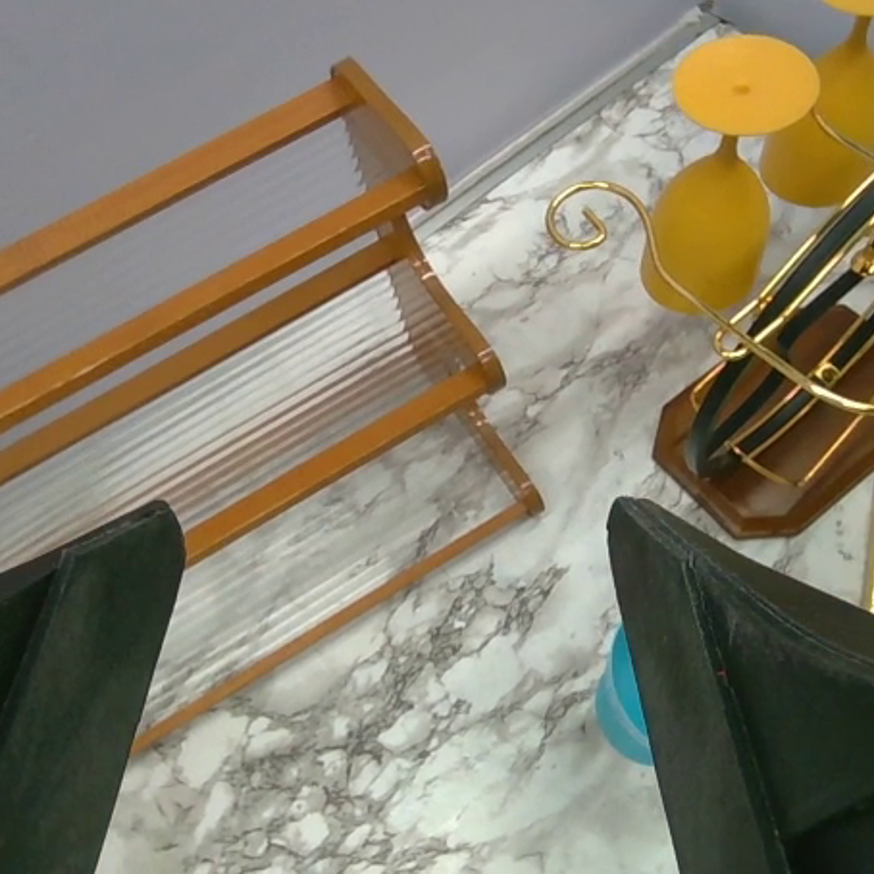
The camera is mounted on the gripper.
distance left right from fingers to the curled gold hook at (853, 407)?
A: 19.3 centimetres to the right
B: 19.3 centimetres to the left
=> A
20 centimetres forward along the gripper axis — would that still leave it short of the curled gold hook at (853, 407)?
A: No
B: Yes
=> A
